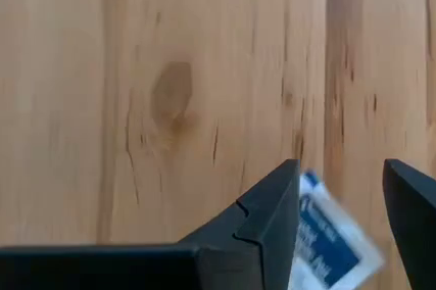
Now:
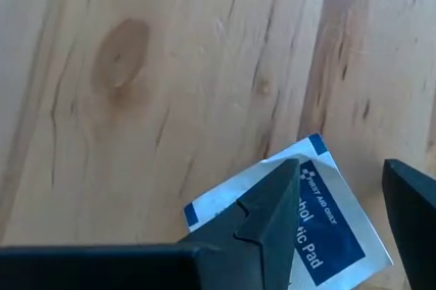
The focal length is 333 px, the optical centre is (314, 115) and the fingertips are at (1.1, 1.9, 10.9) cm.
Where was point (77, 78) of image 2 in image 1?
[140, 115]
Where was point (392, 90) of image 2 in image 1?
[392, 84]
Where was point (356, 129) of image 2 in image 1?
[369, 120]
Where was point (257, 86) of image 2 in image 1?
[285, 99]
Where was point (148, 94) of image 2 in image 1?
[199, 119]
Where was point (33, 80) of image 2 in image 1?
[107, 123]
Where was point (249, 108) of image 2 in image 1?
[282, 118]
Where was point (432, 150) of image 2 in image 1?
[431, 127]
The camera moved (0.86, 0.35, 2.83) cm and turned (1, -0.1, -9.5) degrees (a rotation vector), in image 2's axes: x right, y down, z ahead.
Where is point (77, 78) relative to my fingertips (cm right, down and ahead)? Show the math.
In image 1: (140, 115)
Lens distortion: small
Corrected for the turn = (140, 115) rotated by (-1, 0.1, 9.5) degrees = (143, 92)
Disparity in x = 143 - 77 = 66 px
Pixels from centre = 143 - 314 = -171 px
Depth = (focal length · move right - pixels from centre · move ahead) / disparity = (333 · 0.86 - (-171) · 2.83) / 66 = (286.38 - (-483.93)) / 66 = 770.31 / 66 = 11.7 cm
Right of the camera ≈ -8.5 cm
Down from the camera ≈ -1.3 cm
From the fingertips = (right, down, depth) - fingertips = (-8.5, -1.3, 11.7) - (1.1, 1.9, 10.9) = (-9.6, -3.2, 0.8) cm
Is that point where the fingertips would close? no
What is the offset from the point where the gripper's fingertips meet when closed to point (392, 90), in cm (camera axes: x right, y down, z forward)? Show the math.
In image 1: (392, 84)
Lens distortion: small
Corrected for the turn = (392, 84) rotated by (-1, 0.1, 9.5) degrees = (396, 103)
Disparity in y = 103 - 90 = 13 px
Pixels from centre = 103 - 115 = -12 px
Depth = (focal length · move down - pixels from centre · move ahead) / disparity = (333 · 0.35 - (-12) · 2.83) / 13 = (116.55 - (-33.96)) / 13 = 150.51 / 13 = 11.6 cm
Right of the camera = (x - centre x) · depth / focal length = (392 - 314) · 11.6 / 333 = 2.7 cm
Down from the camera = (y - centre y) · depth / focal length = (90 - 115) · 11.6 / 333 = -0.9 cm
From the fingertips = (right, down, depth) - fingertips = (2.7, -0.9, 11.6) - (1.1, 1.9, 10.9) = (1.6, -2.8, 0.7) cm
Is that point where the fingertips would close? no
